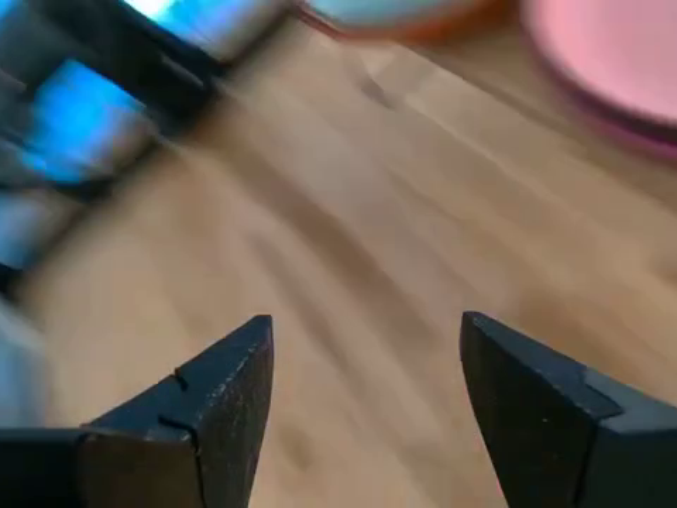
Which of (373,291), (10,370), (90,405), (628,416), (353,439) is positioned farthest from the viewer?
(10,370)

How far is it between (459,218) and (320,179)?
0.509ft

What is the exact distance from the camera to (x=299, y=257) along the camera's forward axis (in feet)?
1.480

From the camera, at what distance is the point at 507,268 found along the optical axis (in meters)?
0.363

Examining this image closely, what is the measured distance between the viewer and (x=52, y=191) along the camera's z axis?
658 mm

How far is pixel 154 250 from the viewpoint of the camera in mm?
545

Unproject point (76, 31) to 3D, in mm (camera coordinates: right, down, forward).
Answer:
(-297, -252, 506)

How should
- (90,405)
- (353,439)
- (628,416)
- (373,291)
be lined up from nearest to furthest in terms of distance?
(628,416)
(353,439)
(373,291)
(90,405)

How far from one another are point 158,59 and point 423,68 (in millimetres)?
329

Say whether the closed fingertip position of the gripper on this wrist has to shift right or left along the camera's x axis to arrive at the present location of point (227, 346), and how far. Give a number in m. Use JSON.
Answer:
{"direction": "left", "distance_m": 0.028}

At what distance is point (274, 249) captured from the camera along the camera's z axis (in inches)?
18.47

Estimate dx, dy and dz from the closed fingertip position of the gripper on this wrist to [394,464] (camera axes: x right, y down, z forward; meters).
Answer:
(0.034, 0.137, 0.228)

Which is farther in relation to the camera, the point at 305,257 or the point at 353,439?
the point at 305,257

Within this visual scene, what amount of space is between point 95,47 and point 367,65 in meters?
0.314

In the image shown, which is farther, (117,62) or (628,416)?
(117,62)

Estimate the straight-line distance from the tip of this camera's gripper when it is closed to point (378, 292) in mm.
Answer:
293

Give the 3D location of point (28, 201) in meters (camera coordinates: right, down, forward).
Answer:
(-0.473, -0.081, 0.679)

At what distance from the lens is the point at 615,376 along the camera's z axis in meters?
0.304

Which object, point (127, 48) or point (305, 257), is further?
point (127, 48)

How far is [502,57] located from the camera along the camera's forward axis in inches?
10.16

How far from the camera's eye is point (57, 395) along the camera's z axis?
0.515m

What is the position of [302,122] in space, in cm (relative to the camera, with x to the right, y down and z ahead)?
(-4.2, -15.2, 52.7)

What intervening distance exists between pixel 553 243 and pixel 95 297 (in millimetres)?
513

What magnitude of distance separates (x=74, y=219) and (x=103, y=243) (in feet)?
0.286

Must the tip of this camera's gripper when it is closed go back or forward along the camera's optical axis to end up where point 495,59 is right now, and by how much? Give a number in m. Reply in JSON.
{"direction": "forward", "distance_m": 0.150}

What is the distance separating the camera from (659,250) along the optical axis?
0.323 metres

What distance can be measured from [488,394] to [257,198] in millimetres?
443
